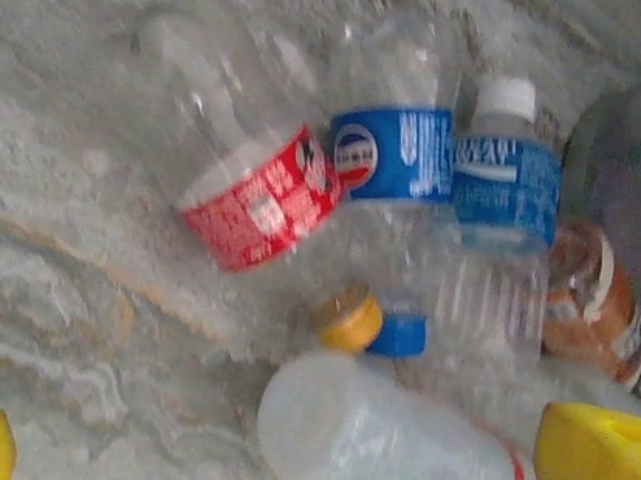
**Question:** I'd like the distance from the camera to the surface at 513,172. I need it in metres. Return JSON.
**Answer:** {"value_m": 0.302}

**Question:** Nearer to camera: the small orange cap seen at 349,319, or the surface at 586,287? Return JSON.
**Answer:** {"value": "small orange cap seen at 349,319"}

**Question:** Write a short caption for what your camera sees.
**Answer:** Several plastic bottles and loose caps lie on a grey, marble-patterned surface.

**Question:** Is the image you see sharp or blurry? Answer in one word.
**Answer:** Blurry

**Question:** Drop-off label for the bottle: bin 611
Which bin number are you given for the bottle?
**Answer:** The bottle should go in bin 611.

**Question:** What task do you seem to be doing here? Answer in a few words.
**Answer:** Probably picking up or sorting plastic bottles

**Question:** In terms of distance from the camera, by what margin does the surface at 146,262 exceed the red-label bottle seen at 256,188, in metres? Return JSON.
**Answer:** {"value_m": 0.034}

